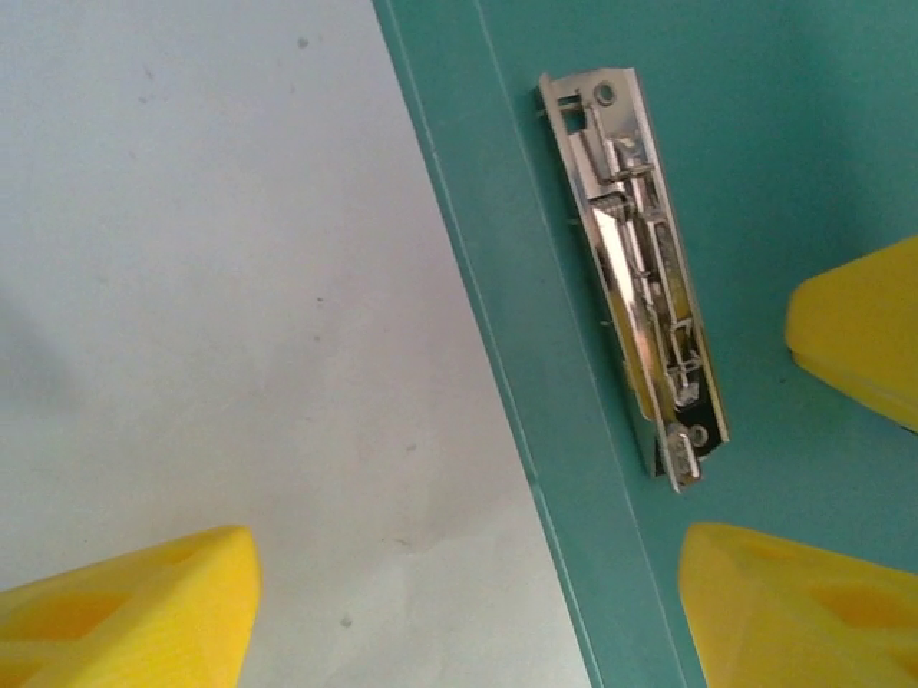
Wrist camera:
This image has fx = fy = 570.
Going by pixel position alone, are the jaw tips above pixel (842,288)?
no

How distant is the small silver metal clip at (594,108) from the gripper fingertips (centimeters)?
10 centimetres

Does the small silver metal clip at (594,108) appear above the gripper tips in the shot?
yes

